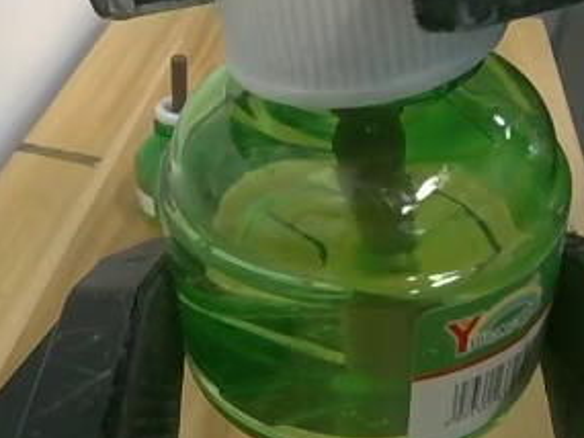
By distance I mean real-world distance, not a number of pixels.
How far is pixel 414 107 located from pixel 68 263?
0.30 metres

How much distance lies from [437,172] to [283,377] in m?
0.03

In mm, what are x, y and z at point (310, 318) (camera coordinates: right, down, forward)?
(2, 9, 76)

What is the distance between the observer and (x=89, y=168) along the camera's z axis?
1.330 ft

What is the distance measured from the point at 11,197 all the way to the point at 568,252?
34.2 cm

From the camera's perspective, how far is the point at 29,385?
6.7 cm

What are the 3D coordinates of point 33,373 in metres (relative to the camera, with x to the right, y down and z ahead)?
(-0.022, 0.013, 0.069)

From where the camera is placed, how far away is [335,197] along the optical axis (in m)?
0.07

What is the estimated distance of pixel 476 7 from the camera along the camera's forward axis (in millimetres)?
60

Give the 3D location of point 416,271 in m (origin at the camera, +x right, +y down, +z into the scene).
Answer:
(0.011, 0.005, 0.073)

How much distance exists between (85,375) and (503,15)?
45 millimetres

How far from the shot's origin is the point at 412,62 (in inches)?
2.54

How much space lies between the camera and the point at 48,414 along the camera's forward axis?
6.4 centimetres

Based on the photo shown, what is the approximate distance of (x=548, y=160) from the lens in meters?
0.08

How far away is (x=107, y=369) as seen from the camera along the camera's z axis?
6.8cm

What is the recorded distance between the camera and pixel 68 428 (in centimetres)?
6.3

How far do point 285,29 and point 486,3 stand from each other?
0.052ft
